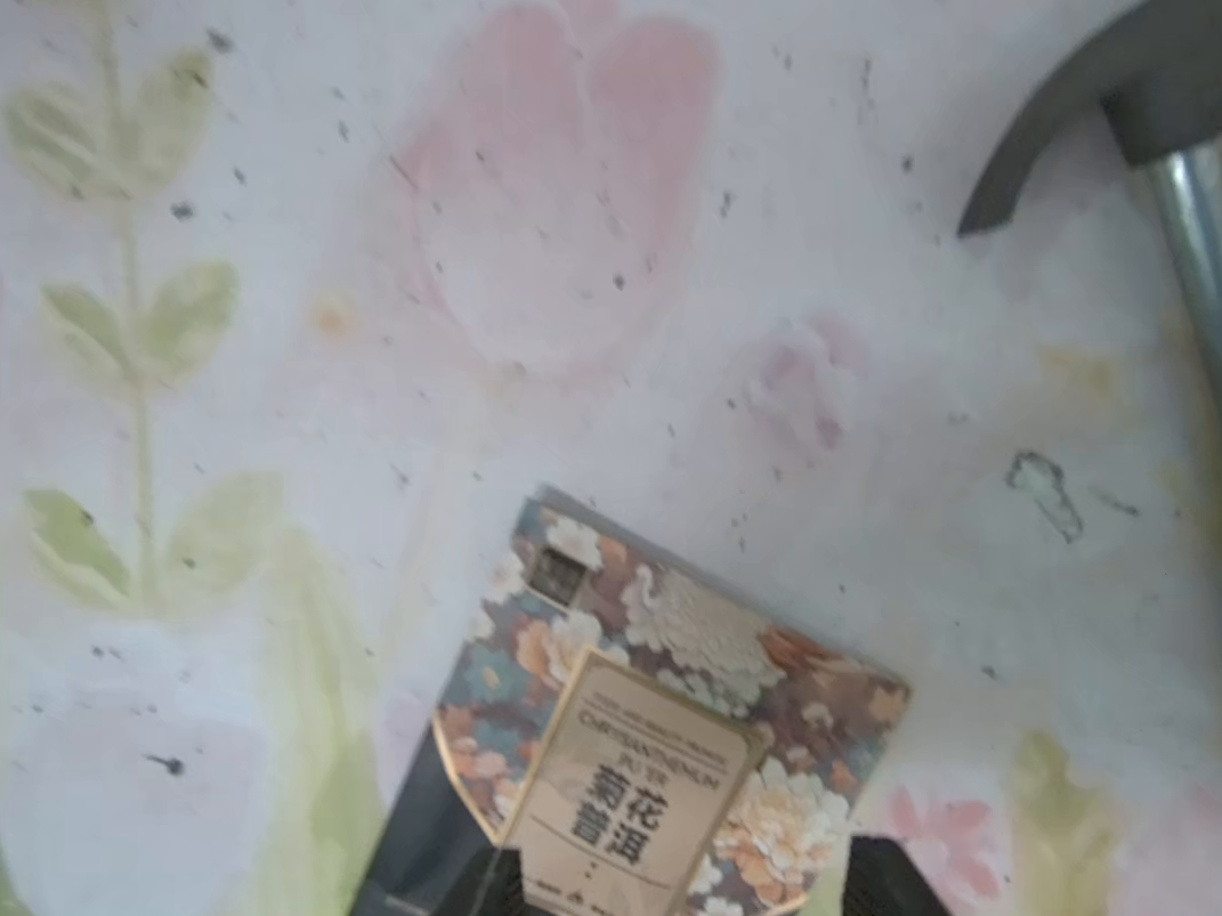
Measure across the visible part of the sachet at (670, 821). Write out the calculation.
Real span ≈ 8.0 cm
Endpoints: (438, 697), (808, 894)
Span in the image = sqrt((808 - 438)^2 + (894 - 697)^2) = 419 px
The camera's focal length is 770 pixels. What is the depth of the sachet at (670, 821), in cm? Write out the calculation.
Depth = focal length * real span / span in the image = 770 * 8.0 / 419 = 14.7 cm
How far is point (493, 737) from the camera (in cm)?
14.7
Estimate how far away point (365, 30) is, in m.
0.136
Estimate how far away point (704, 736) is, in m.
0.144
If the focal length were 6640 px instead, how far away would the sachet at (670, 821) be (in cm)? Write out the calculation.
Depth = focal length * real span / span in the image = 6640 * 8.0 / 419 = 126.8 cm
